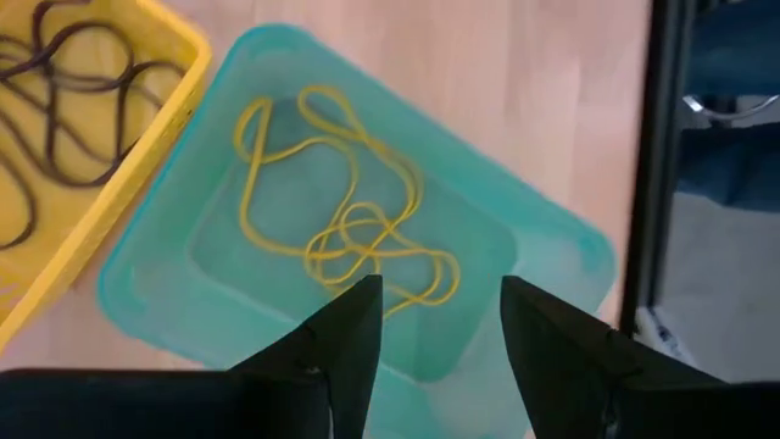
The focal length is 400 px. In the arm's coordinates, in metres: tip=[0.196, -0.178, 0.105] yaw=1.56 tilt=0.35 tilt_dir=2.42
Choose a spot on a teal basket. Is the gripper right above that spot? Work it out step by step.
Teal basket: pixel (201, 294)
Spot straight below the gripper: (365, 241)
Offset right in the image ≈ -0.087 m
Offset up in the image ≈ -0.025 m
Image right, in the arm's axes = (cos(yaw), sin(yaw)) = (cos(1.56), sin(1.56)) = (0.011, 1.000)
Image up, in the arm's axes = (-sin(yaw), cos(yaw)) = (-1.000, 0.011)
Move = offset right * image right + offset up * image up = -0.087 * (0.011, 1.000) + (-0.025) * (-1.000, 0.011) = (0.024, -0.087) m
Target = tip + move = (0.196, -0.178) + (0.024, -0.087) = (0.220, -0.265) m
Distance to move = sqrt(0.024^2 + (-0.087)^2) = 0.090 m
Lined up (within 0.02 m)? 0.090 >= 0.02, so no
